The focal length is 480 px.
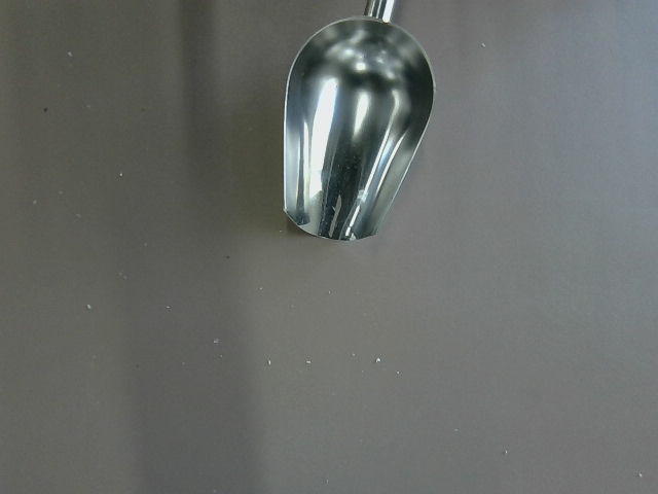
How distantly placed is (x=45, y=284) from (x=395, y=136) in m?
0.272

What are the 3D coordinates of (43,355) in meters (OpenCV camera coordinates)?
(-0.210, 0.081, 0.347)

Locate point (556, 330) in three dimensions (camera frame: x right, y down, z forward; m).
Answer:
(0.171, 0.065, 0.360)

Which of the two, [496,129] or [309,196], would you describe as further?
[496,129]

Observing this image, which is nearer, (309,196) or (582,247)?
(309,196)

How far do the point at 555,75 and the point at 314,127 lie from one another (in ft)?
0.613

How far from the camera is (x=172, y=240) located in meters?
0.347

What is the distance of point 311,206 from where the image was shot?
332 millimetres

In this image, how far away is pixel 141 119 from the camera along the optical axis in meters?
0.343

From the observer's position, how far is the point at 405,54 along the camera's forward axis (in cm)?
30.7

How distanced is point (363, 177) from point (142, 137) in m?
0.163

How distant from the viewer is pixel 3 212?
0.342 metres

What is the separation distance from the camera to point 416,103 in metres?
0.315

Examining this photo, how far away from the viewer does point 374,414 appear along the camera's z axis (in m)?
0.357

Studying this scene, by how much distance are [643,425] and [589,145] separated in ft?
0.719

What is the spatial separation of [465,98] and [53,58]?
0.299 metres

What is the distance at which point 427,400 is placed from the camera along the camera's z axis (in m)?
0.358

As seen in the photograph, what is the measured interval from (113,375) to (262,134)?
208 mm

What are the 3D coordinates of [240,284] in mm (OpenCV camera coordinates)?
(-66, 29, 350)

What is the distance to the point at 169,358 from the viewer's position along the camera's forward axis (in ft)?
1.149
